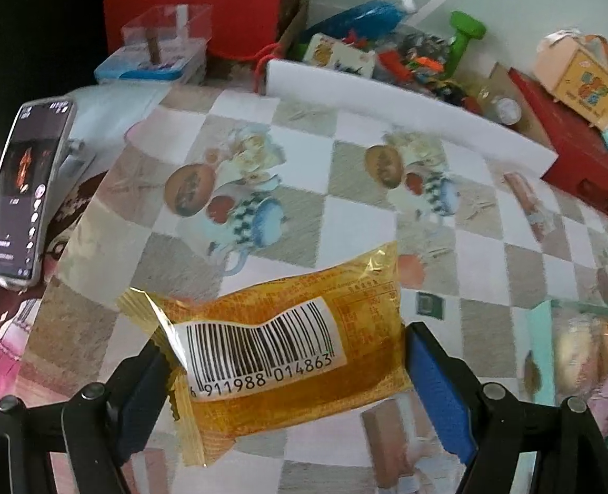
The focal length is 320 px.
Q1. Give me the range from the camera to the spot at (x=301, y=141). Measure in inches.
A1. About 11.4 inches from the camera.

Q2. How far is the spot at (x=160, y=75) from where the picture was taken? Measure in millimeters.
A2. I'd say 345 millimeters.

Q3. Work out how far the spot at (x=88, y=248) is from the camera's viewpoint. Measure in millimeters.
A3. 184 millimeters from the camera.

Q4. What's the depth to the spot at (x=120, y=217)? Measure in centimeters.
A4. Roughly 21.3 centimeters from the viewpoint.

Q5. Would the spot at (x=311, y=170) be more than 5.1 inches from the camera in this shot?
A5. yes

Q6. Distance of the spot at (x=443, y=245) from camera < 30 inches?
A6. yes

